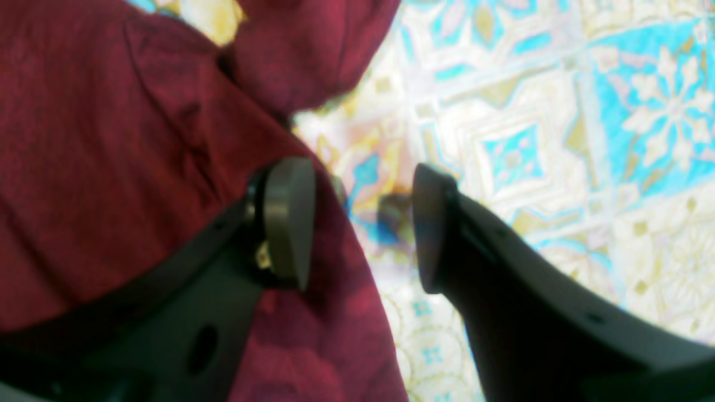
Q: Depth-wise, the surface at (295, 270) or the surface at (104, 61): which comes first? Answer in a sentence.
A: Between the surface at (295, 270) and the surface at (104, 61), the one that comes first in depth is the surface at (295, 270).
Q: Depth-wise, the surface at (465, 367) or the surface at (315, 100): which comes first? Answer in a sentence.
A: Between the surface at (465, 367) and the surface at (315, 100), the one that comes first in depth is the surface at (315, 100).
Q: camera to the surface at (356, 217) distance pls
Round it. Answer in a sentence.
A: From the viewpoint of this photo, the surface at (356, 217) is 15 cm away.
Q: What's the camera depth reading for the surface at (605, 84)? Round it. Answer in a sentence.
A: The surface at (605, 84) lies at roughly 15 cm from the camera.
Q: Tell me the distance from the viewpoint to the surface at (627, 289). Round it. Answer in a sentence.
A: From where the picture was taken, the surface at (627, 289) is about 16 cm away.
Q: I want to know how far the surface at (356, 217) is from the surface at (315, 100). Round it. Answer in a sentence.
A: Measured point to point, the surface at (356, 217) and the surface at (315, 100) are 6 cm apart.
